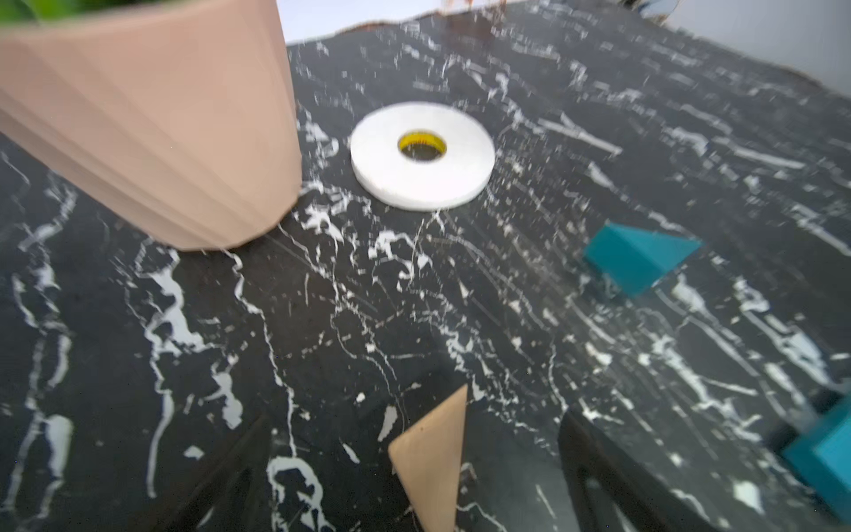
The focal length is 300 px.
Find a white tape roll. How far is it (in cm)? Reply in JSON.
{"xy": [415, 185], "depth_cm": 22.1}
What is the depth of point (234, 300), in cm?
17.6
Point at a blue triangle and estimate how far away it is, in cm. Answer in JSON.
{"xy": [663, 248], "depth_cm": 17.2}
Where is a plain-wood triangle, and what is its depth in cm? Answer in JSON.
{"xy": [427, 447], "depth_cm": 11.5}
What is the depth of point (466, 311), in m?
0.178
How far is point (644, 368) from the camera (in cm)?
16.5
